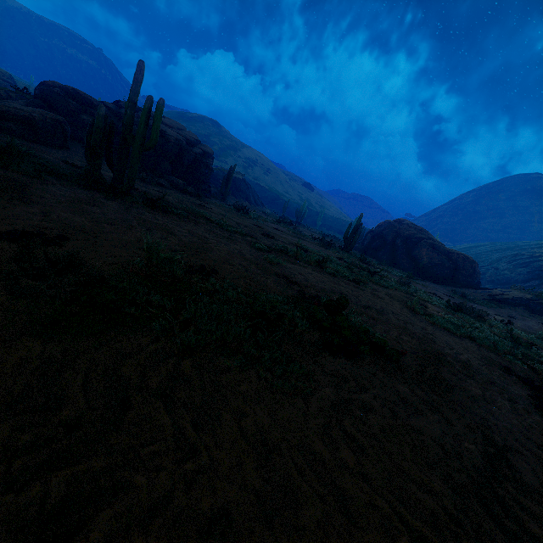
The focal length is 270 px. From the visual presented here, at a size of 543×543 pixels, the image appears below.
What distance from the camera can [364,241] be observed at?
29891 millimetres

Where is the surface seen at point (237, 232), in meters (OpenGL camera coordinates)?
(-1.27, 1.50, -10.32)

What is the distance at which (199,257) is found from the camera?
5.16m

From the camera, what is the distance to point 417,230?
2666 cm

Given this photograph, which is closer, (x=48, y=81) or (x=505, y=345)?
(x=505, y=345)

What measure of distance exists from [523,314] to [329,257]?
15.2m

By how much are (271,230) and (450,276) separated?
17.4 meters

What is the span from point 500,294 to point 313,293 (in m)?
22.3

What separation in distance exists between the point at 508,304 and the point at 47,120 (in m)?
29.9

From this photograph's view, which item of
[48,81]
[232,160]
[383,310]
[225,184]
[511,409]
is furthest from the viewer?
[232,160]

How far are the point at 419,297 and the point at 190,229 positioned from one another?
988 cm

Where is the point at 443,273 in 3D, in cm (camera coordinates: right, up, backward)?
(1473, -18, -2328)

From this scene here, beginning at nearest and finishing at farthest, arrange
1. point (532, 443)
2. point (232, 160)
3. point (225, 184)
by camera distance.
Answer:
point (532, 443) → point (225, 184) → point (232, 160)

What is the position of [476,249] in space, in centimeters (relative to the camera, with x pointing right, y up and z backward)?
(4415, 466, -5850)

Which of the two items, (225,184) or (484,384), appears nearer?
(484,384)

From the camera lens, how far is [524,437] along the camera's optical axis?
3152 millimetres

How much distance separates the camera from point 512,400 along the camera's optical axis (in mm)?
4160

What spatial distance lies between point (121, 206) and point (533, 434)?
28.4ft

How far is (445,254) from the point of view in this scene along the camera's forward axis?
939 inches

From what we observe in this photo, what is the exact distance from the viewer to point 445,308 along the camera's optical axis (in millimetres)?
11234

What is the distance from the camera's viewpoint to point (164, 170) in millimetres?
18375

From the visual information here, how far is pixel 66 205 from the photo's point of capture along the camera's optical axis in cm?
522
